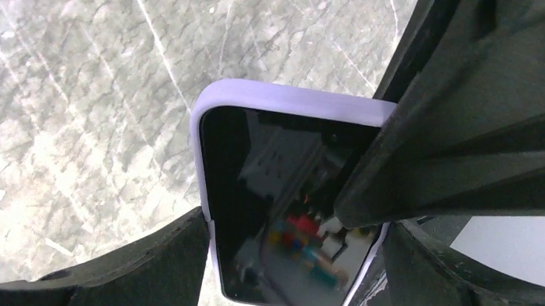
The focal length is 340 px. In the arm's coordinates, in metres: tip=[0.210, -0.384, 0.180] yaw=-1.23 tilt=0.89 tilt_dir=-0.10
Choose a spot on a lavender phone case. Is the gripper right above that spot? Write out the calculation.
Lavender phone case: pixel (239, 92)
Where the gripper would land: (299, 216)
Offset right in the image ≈ -0.035 m
Offset up in the image ≈ 0.047 m
Image right, in the arm's axes = (cos(yaw), sin(yaw)) = (cos(-1.23), sin(-1.23)) = (0.334, -0.942)
Image up, in the arm's axes = (-sin(yaw), cos(yaw)) = (0.942, 0.334)
Move = offset right × image right + offset up × image up = -0.035 × (0.334, -0.942) + 0.047 × (0.942, 0.334) = (0.033, 0.049) m
New position = tip + move = (0.210, -0.384) + (0.033, 0.049) = (0.243, -0.335) m
Length of the move = √(0.033² + 0.049²) = 0.059 m
Lined up (within 0.02 m)? 0.059 ≥ 0.02, so no
